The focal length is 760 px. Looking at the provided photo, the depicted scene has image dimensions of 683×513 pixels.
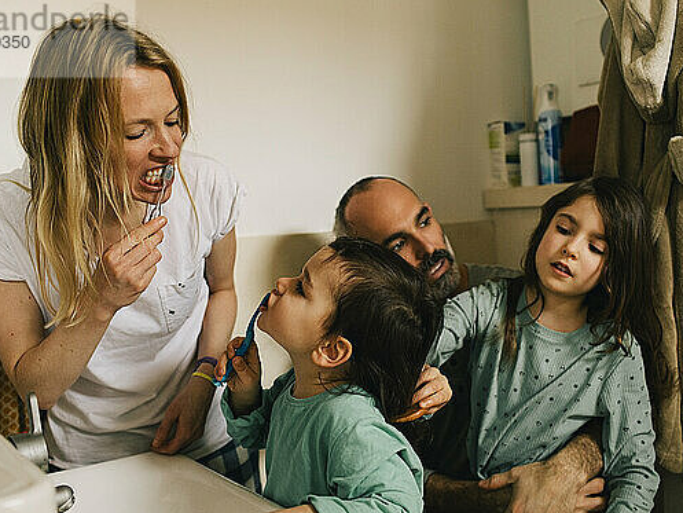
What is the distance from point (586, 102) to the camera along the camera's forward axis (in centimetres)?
142

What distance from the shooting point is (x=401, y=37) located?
122cm

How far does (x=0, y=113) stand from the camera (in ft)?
2.63

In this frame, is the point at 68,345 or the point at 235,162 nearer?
the point at 68,345

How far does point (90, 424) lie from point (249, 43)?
0.56m

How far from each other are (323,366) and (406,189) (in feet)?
1.58

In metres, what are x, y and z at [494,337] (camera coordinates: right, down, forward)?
(0.23, 0.12, 1.16)

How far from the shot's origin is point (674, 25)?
1067mm

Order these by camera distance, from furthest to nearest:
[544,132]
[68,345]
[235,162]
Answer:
1. [544,132]
2. [235,162]
3. [68,345]

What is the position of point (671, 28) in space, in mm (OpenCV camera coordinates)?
(463, -320, 1064)

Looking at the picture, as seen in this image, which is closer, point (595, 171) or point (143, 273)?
point (143, 273)

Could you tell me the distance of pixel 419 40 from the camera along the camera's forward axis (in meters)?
1.24

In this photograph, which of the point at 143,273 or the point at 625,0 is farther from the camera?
the point at 625,0

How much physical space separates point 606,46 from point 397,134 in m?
0.43

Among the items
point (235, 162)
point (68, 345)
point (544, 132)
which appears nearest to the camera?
point (68, 345)

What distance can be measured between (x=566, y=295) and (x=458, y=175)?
0.35 m

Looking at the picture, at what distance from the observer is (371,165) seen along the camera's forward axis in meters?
1.24

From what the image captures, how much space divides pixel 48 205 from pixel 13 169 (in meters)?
0.05

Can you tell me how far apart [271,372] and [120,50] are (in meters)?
0.49

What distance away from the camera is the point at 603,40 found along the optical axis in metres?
1.34

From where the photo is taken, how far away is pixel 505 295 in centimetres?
119

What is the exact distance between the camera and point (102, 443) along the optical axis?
0.98m

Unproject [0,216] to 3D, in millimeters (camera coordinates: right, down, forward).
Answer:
(-379, -44, 842)
